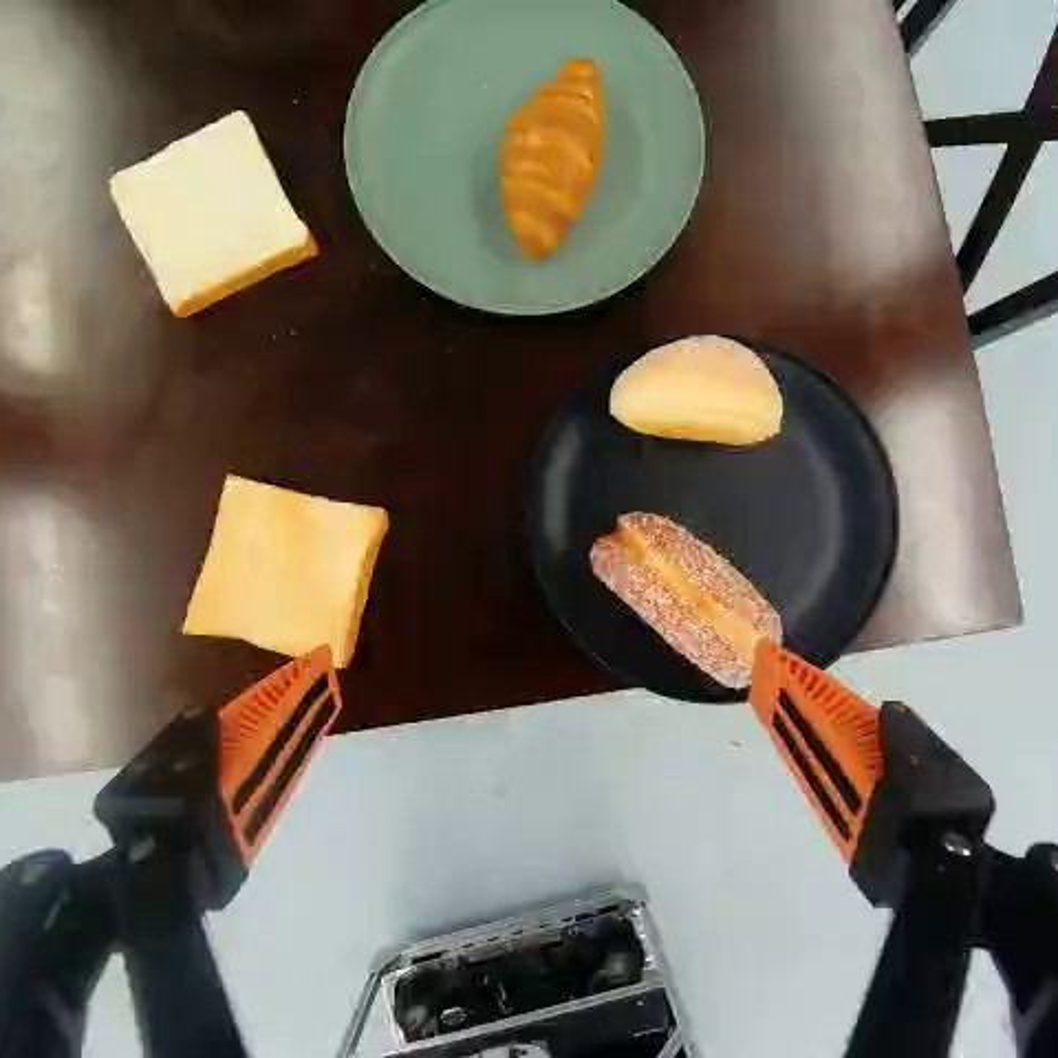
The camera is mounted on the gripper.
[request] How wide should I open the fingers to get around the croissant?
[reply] Roughly 67 millimeters.
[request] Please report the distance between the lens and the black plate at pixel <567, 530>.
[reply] Roughly 374 millimeters.
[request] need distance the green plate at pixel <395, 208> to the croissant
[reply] Roughly 119 millimeters.
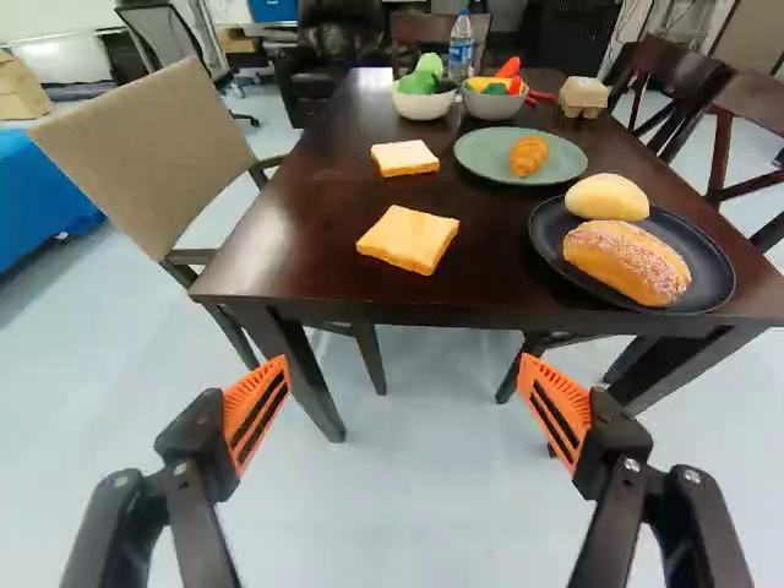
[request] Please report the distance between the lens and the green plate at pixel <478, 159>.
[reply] Roughly 584 millimeters.
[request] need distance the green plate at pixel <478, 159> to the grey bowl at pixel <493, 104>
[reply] Roughly 226 millimeters.
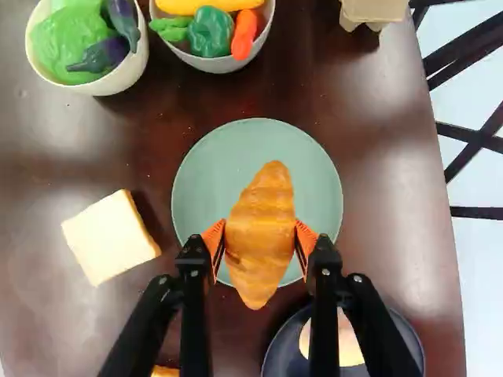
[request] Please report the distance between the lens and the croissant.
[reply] Roughly 151 millimeters.
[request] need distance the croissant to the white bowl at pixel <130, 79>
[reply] Roughly 298 millimeters.
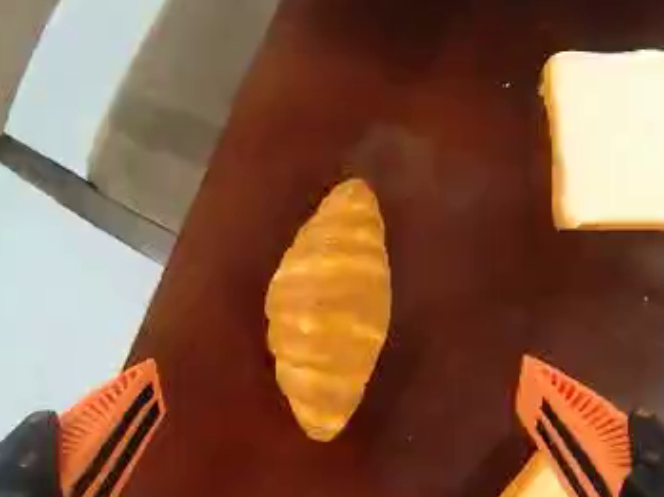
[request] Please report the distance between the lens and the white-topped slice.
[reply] Roughly 269 millimeters.
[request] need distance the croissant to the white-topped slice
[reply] Roughly 214 millimeters.
